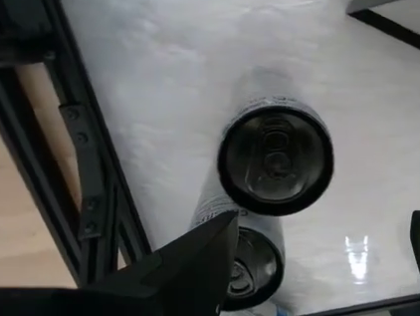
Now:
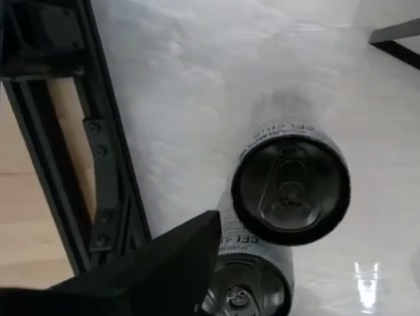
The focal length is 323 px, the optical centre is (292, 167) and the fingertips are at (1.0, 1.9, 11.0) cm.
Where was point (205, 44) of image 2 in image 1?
[181, 21]
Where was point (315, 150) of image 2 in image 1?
[298, 120]
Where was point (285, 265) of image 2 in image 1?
[275, 236]
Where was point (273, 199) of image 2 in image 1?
[258, 172]
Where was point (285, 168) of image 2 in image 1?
[268, 140]
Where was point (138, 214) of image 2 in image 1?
[125, 199]
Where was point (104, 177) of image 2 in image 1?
[86, 165]
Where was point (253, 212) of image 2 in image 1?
[240, 186]
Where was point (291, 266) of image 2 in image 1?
[280, 236]
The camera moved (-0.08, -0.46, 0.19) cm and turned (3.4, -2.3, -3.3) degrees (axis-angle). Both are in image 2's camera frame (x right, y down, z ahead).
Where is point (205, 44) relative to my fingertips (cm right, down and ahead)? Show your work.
Same point in image 1: (181, 21)
Lens distortion: small
With the camera's turn undone = (181, 21) rotated by (-3.4, 2.3, 3.3) degrees = (206, 40)
Disparity in y = 40 − 44 = -4 px, too small to triangulate
Depth ≈ 26.4 cm
Right of the camera = (x − centre x) × depth / focal length = (205 − 292) × 26.4 / 323 = -7.1 cm
Down from the camera = (y − centre y) × depth / focal length = (44 − 167) × 26.4 / 323 = -10.1 cm
From the fingertips = (right, down, depth) − fingertips = (-7.1, -10.1, 26.4) − (1.0, 1.9, 11.0) = (-8.1, -12.0, 15.4) cm
If I closed now, would that point be between the fingertips? no
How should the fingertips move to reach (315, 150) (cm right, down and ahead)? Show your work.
Same point in image 1: (298, 120)
Lens distortion: small
With the camera's turn undone = (298, 120) rotated by (-3.4, 2.3, 3.3) degrees = (313, 140)
Disparity in y = 140 − 150 = -10 px
Pixels from centre = 140 − 167 = -27 px
Depth = (focal length × move down − pixels from centre × move ahead) / disparity = (323 × (-0.46) − (-27) × 0.19) / (-10) = (-148.58 − (-5.13)) / (-10) = -143.45 / (-10) = 14.3 cm
Right of the camera = (x − centre x) × depth / focal length = (315 − 292) × 14.3 / 323 = 1.0 cm
Down from the camera = (y − centre y) × depth / focal length = (150 − 167) × 14.3 / 323 = -0.8 cm
From the fingertips = (right, down, depth) − fingertips = (1.0, -0.8, 14.3) − (1.0, 1.9, 11.0) = (0.0, -2.7, 3.3) cm
If I closed now, would that point be between the fingertips? no
